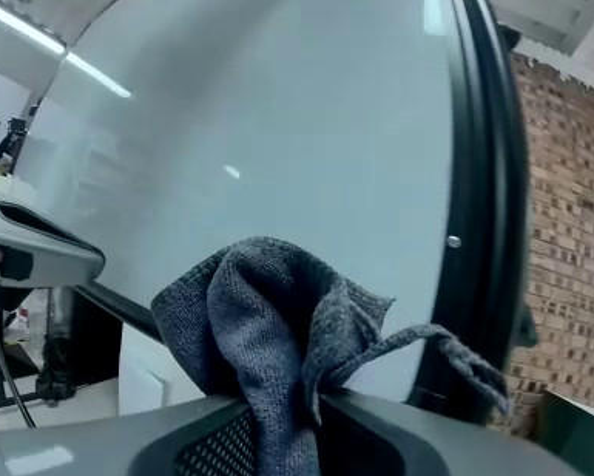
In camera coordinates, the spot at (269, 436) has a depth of 0.08 m.
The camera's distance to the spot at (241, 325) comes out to 0.09 m.
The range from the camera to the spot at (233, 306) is 0.10 m.
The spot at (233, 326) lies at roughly 0.09 m from the camera.
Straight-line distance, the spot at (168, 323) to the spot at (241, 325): 0.04 m.
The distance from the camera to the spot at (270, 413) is 0.08 m.
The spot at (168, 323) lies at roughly 0.10 m from the camera.
